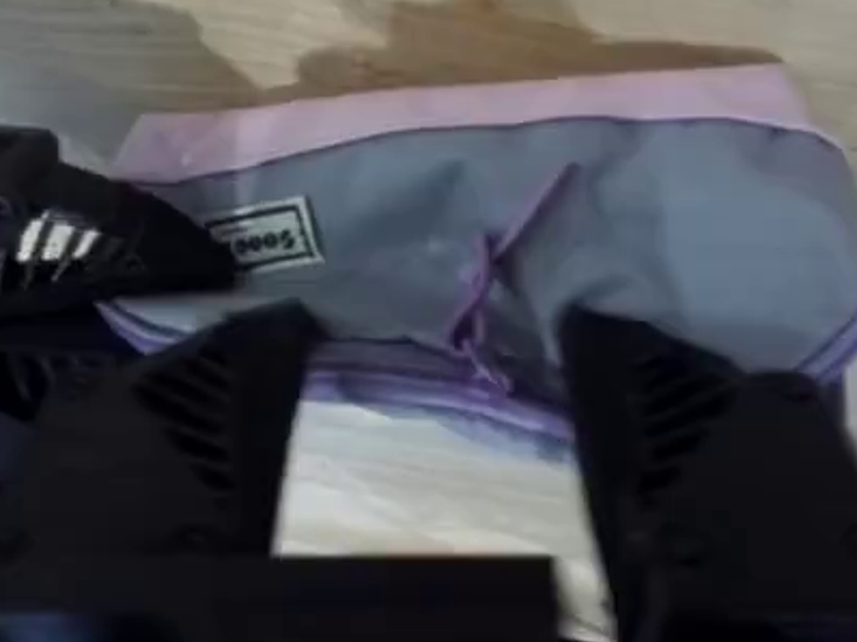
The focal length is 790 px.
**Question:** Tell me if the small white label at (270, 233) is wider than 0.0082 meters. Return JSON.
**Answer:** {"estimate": true}

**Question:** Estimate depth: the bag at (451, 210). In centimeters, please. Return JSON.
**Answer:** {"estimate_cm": 22.5}

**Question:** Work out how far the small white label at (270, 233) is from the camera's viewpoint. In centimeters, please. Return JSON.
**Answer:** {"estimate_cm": 22.7}

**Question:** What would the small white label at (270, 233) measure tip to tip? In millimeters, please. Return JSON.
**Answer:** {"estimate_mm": 27}

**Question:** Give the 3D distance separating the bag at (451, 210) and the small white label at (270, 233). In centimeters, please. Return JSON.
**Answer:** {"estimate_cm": 5.3}

